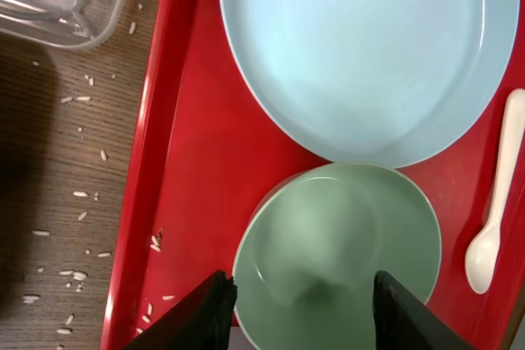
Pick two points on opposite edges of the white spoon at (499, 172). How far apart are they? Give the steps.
Physical size ≈ 15.7 cm
Endpoints: (473, 289), (519, 88)
Size in the image = √((519 − 473)² + (289 − 88)²) = 206 px
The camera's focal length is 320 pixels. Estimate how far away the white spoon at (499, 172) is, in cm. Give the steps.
Distance from the camera = focal length × physical size ÷ size in the image = 320 × 15.7 ÷ 206 = 24.4 cm
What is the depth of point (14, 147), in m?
0.153
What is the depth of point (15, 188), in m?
0.156
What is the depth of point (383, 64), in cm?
19.8
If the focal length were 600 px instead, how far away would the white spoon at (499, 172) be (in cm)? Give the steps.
Distance from the camera = focal length × physical size ÷ size in the image = 600 × 15.7 ÷ 206 = 45.7 cm
